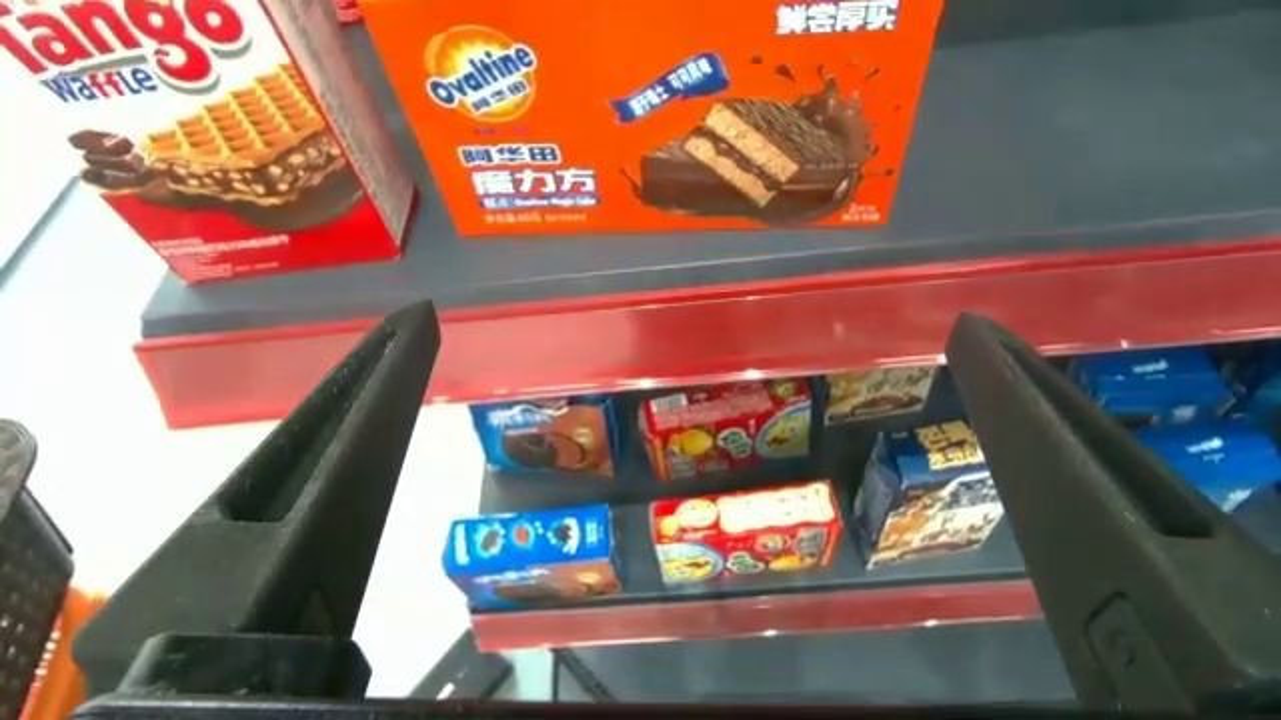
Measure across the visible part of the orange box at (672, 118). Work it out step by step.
True size ≈ 16.8 cm
Endpoints: (409, 118), (911, 118)
Size in the image = 911 - 409 = 502 px
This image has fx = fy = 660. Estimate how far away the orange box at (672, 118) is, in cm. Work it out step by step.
Depth = focal length * true size / size in the image = 660 * 16.8 / 502 = 22.1 cm
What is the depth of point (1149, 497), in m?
0.081
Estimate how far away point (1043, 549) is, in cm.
9.4
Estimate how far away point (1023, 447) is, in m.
0.098
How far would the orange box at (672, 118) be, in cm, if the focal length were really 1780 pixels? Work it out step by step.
Depth = focal length * true size / size in the image = 1780 * 16.8 / 502 = 59.6 cm
